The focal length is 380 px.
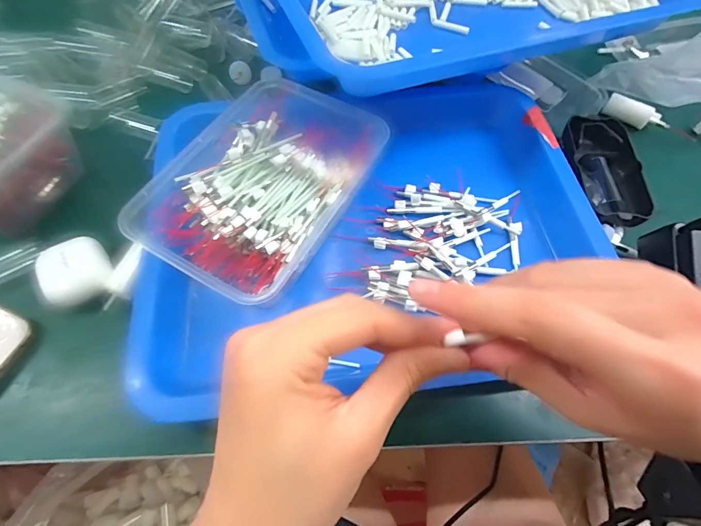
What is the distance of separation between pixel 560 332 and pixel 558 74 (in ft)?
1.272

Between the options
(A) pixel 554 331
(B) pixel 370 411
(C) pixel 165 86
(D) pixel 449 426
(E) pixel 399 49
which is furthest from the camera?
(C) pixel 165 86

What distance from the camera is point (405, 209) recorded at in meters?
0.313

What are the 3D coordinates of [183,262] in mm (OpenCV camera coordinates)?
(-99, 0, 222)

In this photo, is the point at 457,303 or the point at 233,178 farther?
the point at 233,178

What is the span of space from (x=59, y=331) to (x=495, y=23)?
42.6cm

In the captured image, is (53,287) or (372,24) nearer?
(53,287)

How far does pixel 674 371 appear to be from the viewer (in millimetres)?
108

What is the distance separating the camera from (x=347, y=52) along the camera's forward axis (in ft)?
0.940

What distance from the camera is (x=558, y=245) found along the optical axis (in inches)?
11.67

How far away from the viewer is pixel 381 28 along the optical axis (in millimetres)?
308

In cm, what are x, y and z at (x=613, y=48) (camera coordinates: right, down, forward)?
(29.9, -24.4, 42.9)

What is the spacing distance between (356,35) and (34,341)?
0.329 meters

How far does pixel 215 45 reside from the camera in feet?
1.326

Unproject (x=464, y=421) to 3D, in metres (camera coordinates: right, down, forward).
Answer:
(0.076, 0.107, 0.253)

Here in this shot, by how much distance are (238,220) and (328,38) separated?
0.161 m

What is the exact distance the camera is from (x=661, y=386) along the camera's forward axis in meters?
0.109

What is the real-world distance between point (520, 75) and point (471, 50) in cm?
13.0

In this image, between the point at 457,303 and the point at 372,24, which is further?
the point at 372,24

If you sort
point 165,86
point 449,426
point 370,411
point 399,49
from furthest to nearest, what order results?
point 165,86 > point 399,49 > point 449,426 > point 370,411

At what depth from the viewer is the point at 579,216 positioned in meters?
0.285

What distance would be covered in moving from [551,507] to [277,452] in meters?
0.458

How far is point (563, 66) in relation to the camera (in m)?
0.401
